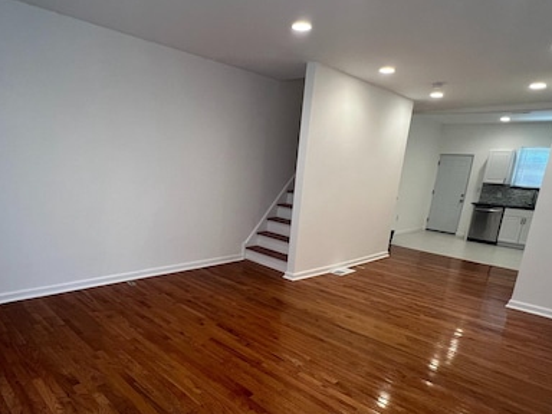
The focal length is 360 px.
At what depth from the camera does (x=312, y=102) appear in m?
4.40

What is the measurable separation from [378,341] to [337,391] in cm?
94

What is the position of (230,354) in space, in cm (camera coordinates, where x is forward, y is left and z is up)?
(258, 35, -113)

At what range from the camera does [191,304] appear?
3.46 m

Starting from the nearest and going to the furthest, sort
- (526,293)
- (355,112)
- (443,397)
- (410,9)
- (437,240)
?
(443,397)
(410,9)
(526,293)
(355,112)
(437,240)

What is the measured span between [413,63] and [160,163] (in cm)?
290

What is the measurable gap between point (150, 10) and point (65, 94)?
107cm

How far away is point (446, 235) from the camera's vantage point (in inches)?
370

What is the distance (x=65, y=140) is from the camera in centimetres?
328

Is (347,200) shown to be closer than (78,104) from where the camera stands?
No

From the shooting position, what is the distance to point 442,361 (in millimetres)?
2851

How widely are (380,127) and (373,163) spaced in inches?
20.0

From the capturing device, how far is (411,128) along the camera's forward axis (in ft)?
28.5

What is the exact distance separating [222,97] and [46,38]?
6.61 ft

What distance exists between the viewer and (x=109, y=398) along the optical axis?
189 cm

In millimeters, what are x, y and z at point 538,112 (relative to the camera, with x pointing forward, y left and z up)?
(6839, -4300, 1466)

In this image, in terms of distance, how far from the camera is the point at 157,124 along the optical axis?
4.01m

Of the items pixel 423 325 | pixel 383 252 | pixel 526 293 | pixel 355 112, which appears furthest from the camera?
pixel 383 252

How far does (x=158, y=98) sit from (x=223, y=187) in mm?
1400

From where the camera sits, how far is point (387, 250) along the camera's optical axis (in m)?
6.63

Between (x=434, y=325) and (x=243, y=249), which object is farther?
(x=243, y=249)

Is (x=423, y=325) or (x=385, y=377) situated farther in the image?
(x=423, y=325)

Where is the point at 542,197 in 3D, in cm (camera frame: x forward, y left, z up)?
(414, -273, 4)
